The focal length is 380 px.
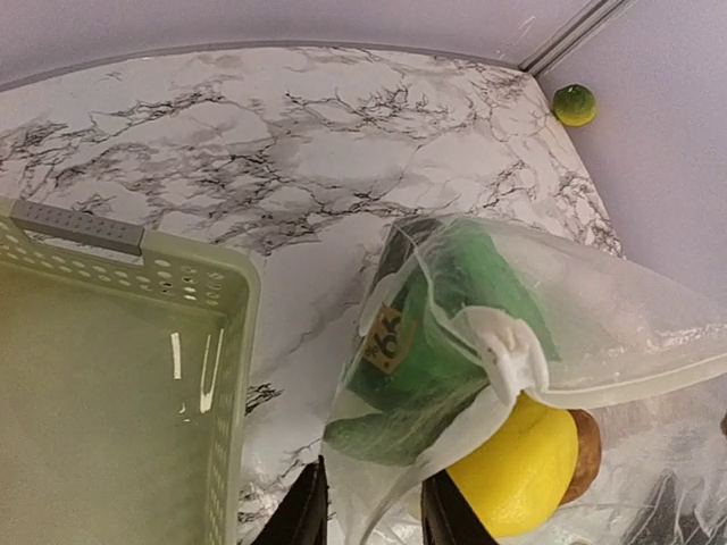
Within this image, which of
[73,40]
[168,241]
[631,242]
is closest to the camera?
[168,241]

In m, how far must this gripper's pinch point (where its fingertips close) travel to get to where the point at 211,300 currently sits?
0.170

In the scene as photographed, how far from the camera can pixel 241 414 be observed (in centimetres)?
16.2

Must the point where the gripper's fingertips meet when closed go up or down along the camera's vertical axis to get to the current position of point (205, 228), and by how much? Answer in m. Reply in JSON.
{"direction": "up", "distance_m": 0.091}

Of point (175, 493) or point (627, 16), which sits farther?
point (627, 16)

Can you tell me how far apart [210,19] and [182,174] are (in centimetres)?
17.9

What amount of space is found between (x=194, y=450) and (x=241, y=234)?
15.7cm

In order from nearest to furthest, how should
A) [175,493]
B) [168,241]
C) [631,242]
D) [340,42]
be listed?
[168,241]
[175,493]
[340,42]
[631,242]

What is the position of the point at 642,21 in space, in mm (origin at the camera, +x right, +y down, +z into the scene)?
(425, -406, 400)

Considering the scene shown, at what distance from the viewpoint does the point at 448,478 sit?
0.080m

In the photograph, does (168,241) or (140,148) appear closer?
(168,241)

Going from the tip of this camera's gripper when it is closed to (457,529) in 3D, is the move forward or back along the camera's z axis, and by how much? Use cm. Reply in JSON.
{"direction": "back", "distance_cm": 3.2}

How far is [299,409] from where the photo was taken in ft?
0.835

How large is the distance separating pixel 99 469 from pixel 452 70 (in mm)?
562

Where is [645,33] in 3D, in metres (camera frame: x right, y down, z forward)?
(0.429, -0.384, 0.405)

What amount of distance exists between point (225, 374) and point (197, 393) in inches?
1.25

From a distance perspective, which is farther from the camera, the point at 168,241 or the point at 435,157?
the point at 435,157

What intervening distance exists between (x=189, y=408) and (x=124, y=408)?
0.044m

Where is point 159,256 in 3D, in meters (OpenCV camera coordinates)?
(-0.105, -0.012, 0.171)

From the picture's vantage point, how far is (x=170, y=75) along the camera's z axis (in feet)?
0.925

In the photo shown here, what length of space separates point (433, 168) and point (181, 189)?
0.242 m

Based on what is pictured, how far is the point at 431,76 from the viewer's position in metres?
0.431

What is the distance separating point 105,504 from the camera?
0.175 meters

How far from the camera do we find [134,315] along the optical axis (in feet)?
0.725

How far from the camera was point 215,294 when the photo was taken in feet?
0.709

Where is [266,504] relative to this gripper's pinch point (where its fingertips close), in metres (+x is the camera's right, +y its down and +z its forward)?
(-0.072, 0.099, 0.130)

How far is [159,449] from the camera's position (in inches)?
8.02
